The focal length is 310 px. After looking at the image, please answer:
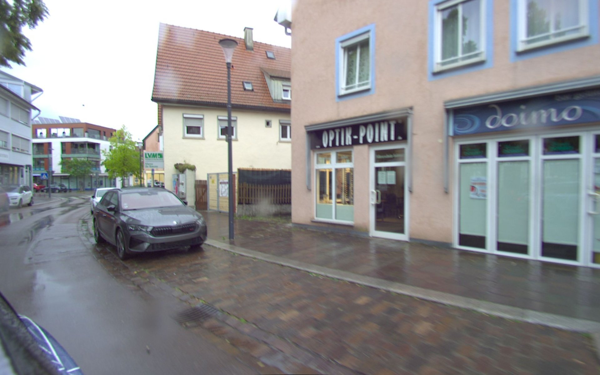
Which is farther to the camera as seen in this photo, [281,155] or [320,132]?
[281,155]

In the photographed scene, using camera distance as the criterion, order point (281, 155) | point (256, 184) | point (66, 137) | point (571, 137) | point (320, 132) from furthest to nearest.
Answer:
point (66, 137) > point (281, 155) > point (256, 184) > point (320, 132) > point (571, 137)

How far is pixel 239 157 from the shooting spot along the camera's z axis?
18.2 meters

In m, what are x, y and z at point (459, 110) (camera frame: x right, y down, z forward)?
(3.34, -1.50, 6.35)

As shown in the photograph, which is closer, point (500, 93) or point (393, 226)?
point (500, 93)

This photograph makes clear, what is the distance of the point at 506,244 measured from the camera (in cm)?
617

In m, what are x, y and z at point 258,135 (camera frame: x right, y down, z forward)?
(-2.20, -2.91, 18.41)

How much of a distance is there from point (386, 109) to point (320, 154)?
99.0 inches

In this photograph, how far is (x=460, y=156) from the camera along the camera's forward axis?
6477 millimetres

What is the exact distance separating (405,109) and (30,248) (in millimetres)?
9145

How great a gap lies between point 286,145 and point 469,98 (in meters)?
13.6

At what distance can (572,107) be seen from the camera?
512cm

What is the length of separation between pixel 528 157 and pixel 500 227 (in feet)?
4.49

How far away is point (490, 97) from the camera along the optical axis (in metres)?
5.83

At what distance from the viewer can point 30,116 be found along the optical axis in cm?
3149

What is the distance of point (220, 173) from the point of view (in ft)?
48.2

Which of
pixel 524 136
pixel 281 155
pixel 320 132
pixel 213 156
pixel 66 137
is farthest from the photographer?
pixel 66 137

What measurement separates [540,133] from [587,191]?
1.14 metres

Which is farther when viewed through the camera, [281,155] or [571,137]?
[281,155]

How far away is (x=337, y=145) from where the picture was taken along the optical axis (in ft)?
28.4

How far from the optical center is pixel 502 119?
18.9 feet

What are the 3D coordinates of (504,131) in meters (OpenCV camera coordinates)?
(3.97, -1.01, 5.91)

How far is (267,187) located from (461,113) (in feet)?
28.0
